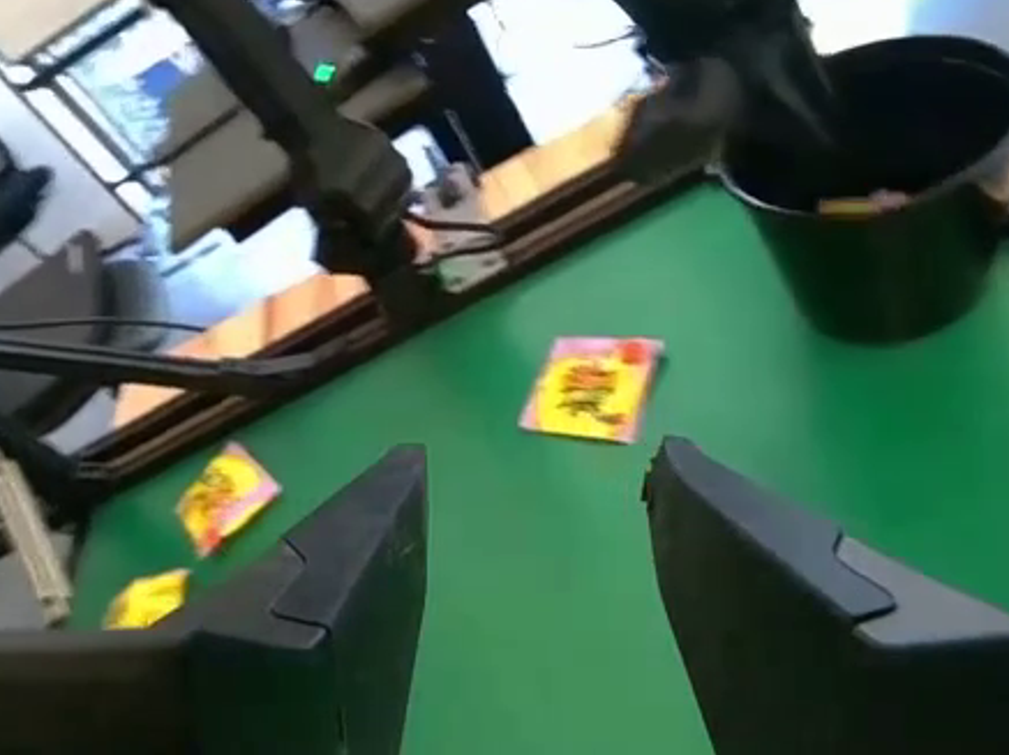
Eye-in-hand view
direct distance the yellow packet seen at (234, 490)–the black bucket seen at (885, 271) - 18.8 inches
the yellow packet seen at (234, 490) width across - 2.9 inches
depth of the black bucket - 14.7 inches
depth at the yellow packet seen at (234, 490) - 23.3 inches
